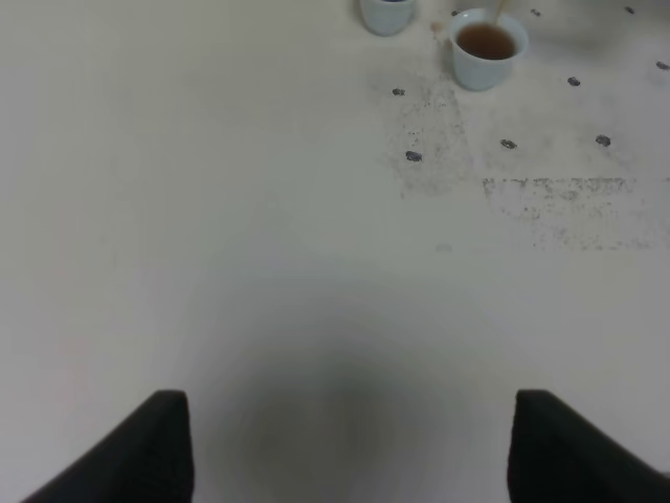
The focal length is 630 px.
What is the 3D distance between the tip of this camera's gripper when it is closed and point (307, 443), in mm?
240

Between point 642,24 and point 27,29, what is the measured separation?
51.2cm

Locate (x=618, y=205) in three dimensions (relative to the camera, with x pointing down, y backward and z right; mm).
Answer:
(-35, -451, 195)

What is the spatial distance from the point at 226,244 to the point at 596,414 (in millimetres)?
245

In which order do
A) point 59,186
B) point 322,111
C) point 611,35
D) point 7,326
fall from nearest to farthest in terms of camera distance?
point 7,326
point 59,186
point 322,111
point 611,35

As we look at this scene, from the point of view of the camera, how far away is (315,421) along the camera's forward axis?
1.172 feet

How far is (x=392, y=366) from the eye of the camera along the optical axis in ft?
1.232

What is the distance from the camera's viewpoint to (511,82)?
0.508m

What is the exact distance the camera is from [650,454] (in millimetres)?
355

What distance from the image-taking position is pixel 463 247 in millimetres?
422

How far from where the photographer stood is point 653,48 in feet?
1.786

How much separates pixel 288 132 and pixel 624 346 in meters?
0.267

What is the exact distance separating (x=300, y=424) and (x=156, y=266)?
13.5cm

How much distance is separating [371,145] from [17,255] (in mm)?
245

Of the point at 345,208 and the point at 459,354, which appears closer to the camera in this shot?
the point at 459,354

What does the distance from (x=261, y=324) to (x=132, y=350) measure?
0.245ft

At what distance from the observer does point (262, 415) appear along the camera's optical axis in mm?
356

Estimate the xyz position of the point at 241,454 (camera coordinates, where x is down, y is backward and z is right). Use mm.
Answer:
(107, -345, -54)

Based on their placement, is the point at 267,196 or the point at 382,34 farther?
the point at 382,34

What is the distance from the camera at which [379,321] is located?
0.390 meters

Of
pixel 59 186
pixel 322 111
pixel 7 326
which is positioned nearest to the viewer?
pixel 7 326

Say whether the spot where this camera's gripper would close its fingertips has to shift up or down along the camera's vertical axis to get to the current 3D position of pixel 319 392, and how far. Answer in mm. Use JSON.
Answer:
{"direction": "down", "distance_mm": 49}

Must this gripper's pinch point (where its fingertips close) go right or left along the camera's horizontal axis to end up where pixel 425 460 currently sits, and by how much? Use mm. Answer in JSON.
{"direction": "right", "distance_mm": 43}

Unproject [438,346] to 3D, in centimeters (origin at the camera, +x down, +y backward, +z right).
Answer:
(5.5, -38.4, 5.9)

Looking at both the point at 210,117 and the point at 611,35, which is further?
the point at 611,35

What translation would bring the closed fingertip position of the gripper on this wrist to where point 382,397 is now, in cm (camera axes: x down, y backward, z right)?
(5.2, -24.2, 2.1)

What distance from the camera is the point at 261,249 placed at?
0.410 metres
